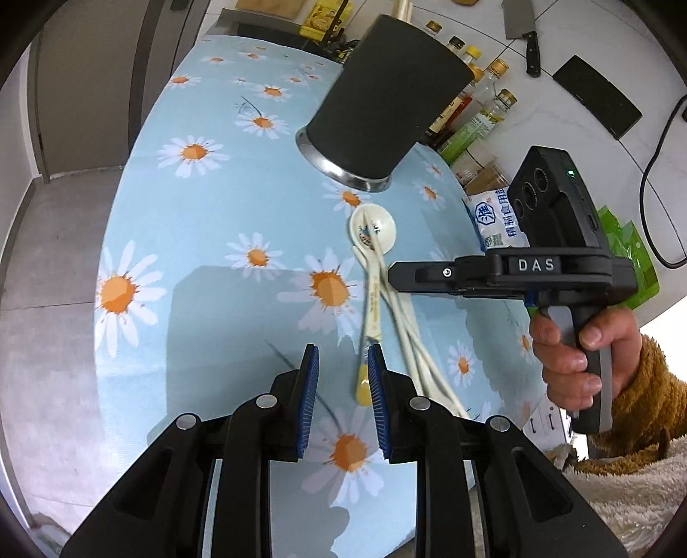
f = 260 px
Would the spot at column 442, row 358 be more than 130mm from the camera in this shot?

Yes.

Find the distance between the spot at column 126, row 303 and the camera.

Approximately 106mm.

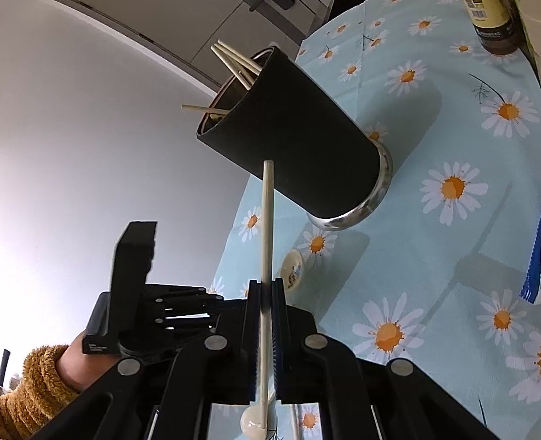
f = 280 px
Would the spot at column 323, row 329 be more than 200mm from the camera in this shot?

Yes.

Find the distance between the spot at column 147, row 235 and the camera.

Approximately 203mm.

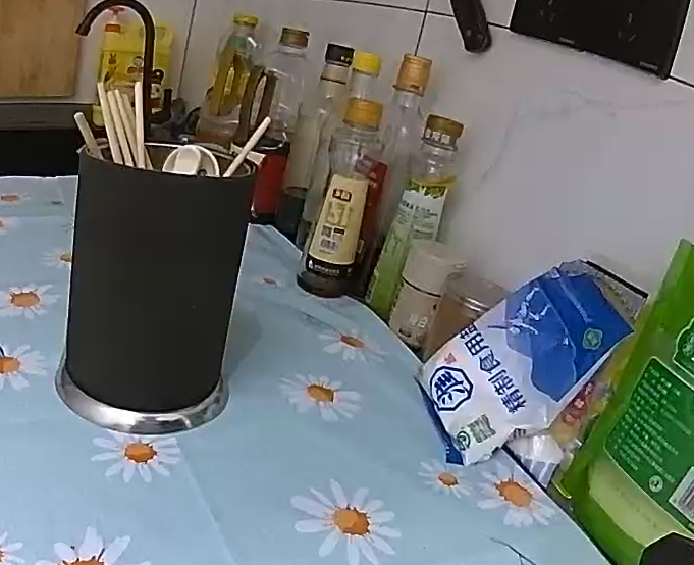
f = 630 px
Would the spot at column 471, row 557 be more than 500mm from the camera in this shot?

No.

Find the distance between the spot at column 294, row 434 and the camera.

Approximately 412mm.

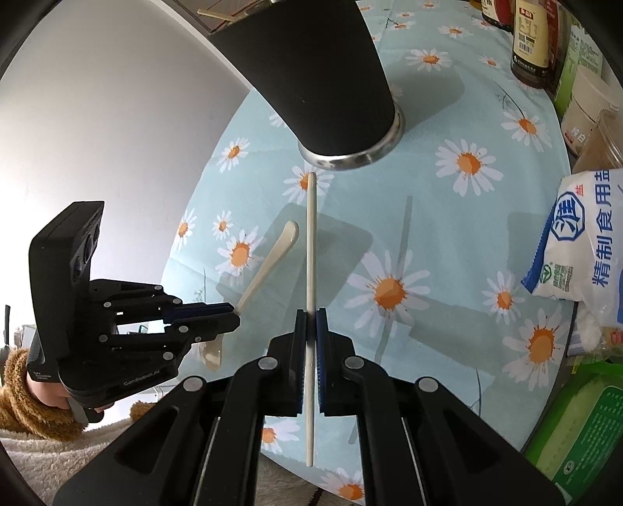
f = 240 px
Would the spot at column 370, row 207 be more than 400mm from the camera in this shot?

No.

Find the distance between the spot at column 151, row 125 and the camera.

Approximately 969mm.

